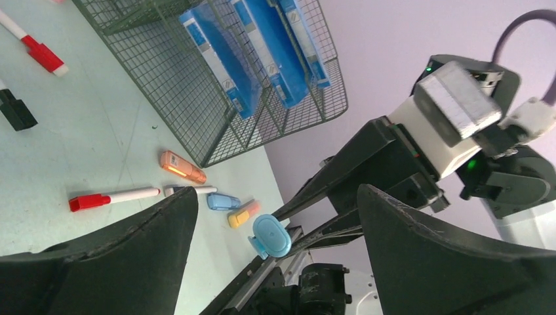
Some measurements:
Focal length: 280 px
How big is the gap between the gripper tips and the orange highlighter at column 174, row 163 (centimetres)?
Something like 27.4 cm.
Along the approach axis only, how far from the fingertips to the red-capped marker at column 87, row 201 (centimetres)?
Around 5.4 cm to go.
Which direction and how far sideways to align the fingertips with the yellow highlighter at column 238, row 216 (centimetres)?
About 6.9 cm to the left, I think.
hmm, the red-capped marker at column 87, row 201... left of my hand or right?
Pretty sure it's left.
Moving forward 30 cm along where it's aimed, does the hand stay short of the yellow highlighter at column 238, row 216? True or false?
False.
